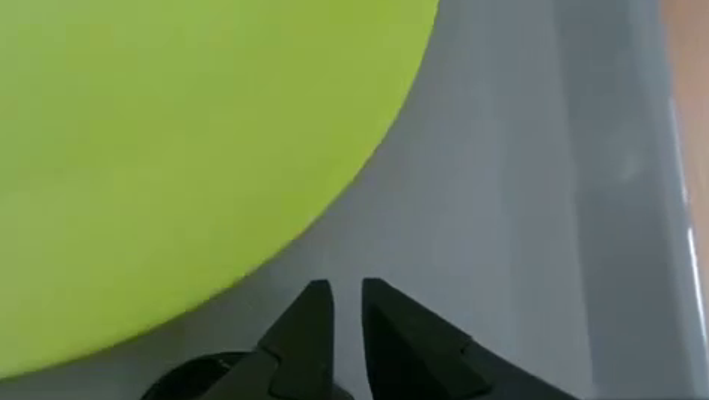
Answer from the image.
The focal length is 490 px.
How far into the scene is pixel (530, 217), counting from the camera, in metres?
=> 0.153 m
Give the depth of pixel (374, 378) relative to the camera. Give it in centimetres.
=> 9.3 cm
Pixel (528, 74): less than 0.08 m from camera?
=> No
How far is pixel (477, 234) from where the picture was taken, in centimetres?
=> 14.6 cm
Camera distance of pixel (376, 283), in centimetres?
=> 10.7 cm
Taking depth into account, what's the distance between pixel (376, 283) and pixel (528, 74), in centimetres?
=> 9.6 cm
